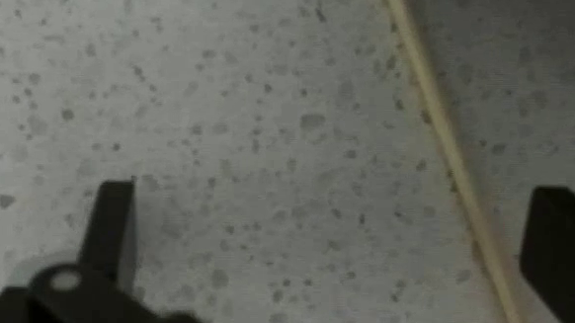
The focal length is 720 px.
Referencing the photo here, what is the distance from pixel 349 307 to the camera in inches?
7.13

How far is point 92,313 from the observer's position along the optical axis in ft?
0.342

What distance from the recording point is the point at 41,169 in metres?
0.150

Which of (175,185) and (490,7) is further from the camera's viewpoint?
(490,7)

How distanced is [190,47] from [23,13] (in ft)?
0.120

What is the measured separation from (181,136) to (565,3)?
10.6cm

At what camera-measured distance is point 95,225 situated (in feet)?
0.433

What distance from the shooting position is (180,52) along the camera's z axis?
158 millimetres

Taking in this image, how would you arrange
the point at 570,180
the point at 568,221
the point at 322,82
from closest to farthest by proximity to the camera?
the point at 568,221
the point at 322,82
the point at 570,180

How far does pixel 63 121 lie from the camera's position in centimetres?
15.0

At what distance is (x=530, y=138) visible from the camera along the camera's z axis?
0.195m

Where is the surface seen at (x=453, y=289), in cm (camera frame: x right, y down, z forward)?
(4.1, 3.2, 19.2)

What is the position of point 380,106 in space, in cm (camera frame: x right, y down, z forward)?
(2.2, -1.3, 17.8)

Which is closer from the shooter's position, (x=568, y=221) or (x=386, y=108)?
(x=568, y=221)

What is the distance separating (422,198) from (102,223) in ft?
0.280

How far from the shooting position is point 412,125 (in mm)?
182

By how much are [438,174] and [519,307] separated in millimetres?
42

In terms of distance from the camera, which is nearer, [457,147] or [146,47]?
[146,47]

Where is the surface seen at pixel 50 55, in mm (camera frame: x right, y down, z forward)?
(-50, -22, 148)

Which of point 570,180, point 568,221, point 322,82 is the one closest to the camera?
point 568,221

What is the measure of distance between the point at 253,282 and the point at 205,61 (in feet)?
0.173

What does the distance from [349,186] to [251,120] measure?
0.030m

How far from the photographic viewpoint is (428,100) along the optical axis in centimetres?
18.0
